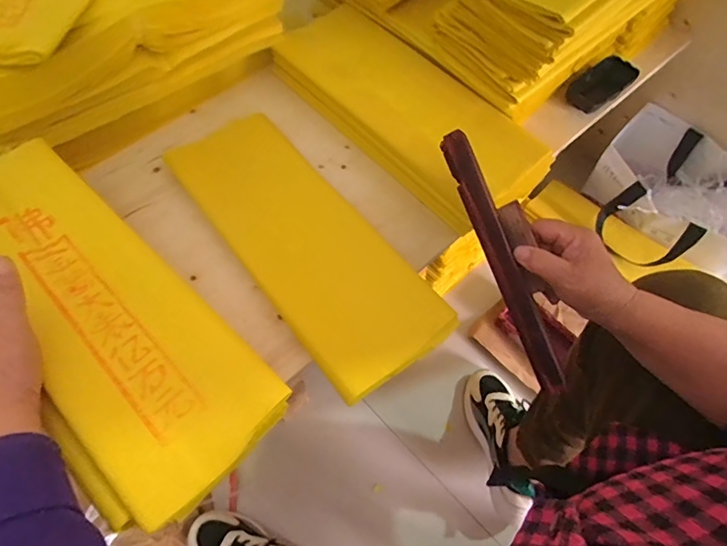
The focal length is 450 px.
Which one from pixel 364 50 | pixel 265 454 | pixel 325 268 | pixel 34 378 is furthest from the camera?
pixel 265 454

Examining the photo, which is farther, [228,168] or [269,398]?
[228,168]

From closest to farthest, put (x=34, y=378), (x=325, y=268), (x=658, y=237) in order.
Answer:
(x=34, y=378), (x=325, y=268), (x=658, y=237)

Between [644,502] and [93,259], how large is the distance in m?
0.430

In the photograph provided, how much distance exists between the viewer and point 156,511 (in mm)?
285

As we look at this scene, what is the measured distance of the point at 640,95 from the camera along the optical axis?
90.2 centimetres

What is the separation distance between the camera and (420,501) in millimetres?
757

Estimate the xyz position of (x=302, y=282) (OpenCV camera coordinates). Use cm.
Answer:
(-6.2, 1.0, 45.2)

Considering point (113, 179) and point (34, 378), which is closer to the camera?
point (34, 378)

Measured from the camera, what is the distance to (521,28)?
454mm

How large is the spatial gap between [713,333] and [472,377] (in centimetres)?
49.5

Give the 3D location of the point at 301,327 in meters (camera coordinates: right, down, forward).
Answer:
(-0.060, 0.053, 0.429)

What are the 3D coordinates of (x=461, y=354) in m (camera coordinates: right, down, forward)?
(0.193, 0.161, 0.880)

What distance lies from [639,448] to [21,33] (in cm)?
67.2

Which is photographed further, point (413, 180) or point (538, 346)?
point (413, 180)

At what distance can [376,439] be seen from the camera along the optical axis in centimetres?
80.1

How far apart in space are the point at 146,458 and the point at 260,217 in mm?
267

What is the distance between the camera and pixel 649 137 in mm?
953

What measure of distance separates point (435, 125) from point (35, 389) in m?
0.467

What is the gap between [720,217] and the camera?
92.8 centimetres

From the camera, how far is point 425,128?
1.752 ft

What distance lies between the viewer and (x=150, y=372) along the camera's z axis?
0.336 meters

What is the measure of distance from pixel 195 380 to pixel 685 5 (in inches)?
34.96
